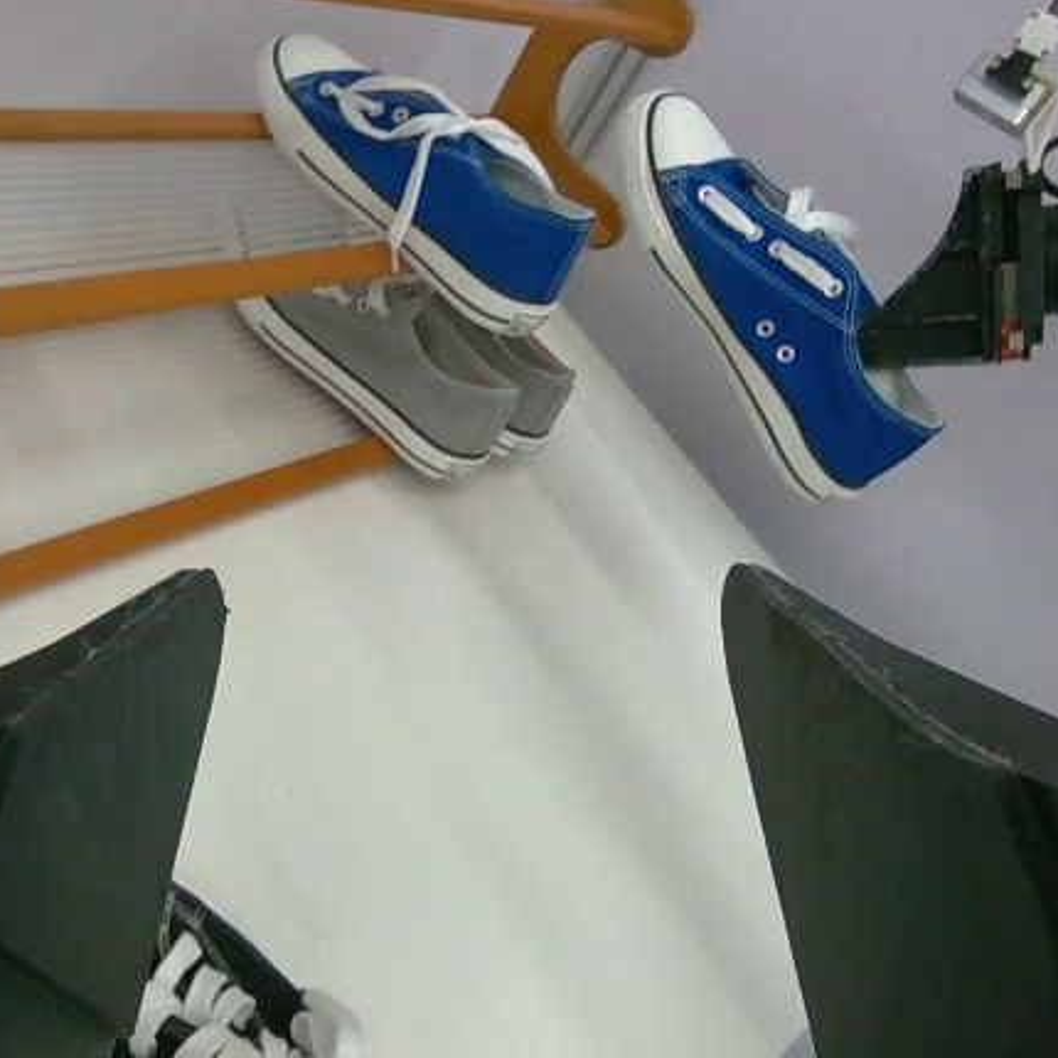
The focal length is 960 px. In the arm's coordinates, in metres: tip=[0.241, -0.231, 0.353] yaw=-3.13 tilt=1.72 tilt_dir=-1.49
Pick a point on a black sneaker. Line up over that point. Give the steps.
Black sneaker: pixel (217, 1002)
Going straight down, the gripper lands: below the picture
Offset right in the picture ≈ 0.031 m
Offset up in the picture ≈ 0.038 m
Picture right, in the arm's axes = (cos(yaw), sin(yaw)) = (cos(-3.13), sin(-3.13)) = (-1.000, -0.012)
Picture up, in the arm's axes = (-sin(yaw), cos(yaw)) = (0.012, -1.000)
Move = offset right × picture right + offset up × picture up = 0.031 × (-1.000, -0.012) + 0.038 × (0.012, -1.000) = (-0.031, -0.038) m
New position = tip + move = (0.241, -0.231) + (-0.031, -0.038) = (0.210, -0.269) m
Distance to move = √((-0.031)² + (-0.038)²) = 0.049 m
Lined up before moving (within 0.02 m)? 0.049 ≥ 0.02, so no
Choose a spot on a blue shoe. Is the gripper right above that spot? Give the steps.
Blue shoe: pixel (763, 269)
Going straight down, the gripper lands: below the picture
Offset right in the picture ≈ 0.197 m
Offset up in the picture ≈ 0.351 m
Picture right, in the arm's axes = (cos(yaw), sin(yaw)) = (cos(-3.13), sin(-3.13)) = (-1.000, -0.012)
Picture up, in the arm's axes = (-sin(yaw), cos(yaw)) = (0.012, -1.000)
Move = offset right × picture right + offset up × picture up = 0.197 × (-1.000, -0.012) + 0.351 × (0.012, -1.000) = (-0.193, -0.353) m
New position = tip + move = (0.241, -0.231) + (-0.193, -0.353) = (0.048, -0.584) m
Distance to move = √((-0.193)² + (-0.353)²) = 0.402 m
Lined up (within 0.02 m)? 0.402 ≥ 0.02, so no
